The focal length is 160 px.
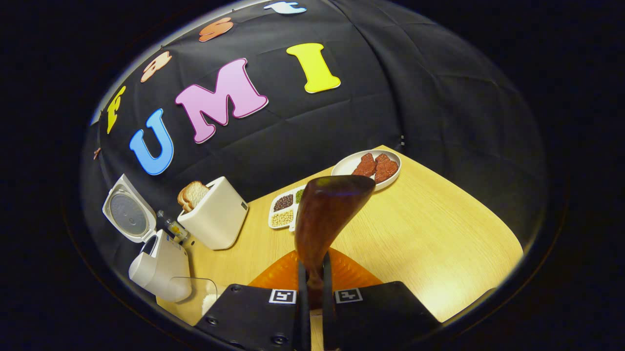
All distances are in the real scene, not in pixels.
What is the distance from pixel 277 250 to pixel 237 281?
141 mm

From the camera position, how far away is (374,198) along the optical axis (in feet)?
1.115

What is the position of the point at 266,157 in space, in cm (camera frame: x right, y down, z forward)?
(-19.3, -10.5, 62.7)

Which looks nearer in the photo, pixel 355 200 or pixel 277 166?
pixel 355 200

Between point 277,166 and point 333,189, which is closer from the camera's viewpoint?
point 333,189

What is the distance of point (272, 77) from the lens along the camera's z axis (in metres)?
0.486

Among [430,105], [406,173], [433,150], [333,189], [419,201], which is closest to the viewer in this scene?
[333,189]

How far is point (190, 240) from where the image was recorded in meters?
0.496

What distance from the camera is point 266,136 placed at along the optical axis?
591mm

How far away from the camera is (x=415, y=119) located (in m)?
0.575

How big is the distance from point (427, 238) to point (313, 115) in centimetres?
60.5

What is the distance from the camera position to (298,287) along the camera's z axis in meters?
0.072

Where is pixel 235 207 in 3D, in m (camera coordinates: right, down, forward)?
(-0.250, 0.103, 0.454)

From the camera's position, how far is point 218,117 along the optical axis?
1.658 feet

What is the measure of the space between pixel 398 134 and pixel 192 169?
1.046 meters

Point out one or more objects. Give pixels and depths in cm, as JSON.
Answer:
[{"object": "dark brown wooden spoon", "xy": [324, 214], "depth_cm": 7.1}, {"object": "table", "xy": [439, 229], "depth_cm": 19.4}]

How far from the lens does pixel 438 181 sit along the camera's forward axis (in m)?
0.280

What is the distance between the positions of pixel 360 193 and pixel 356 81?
28.48 inches
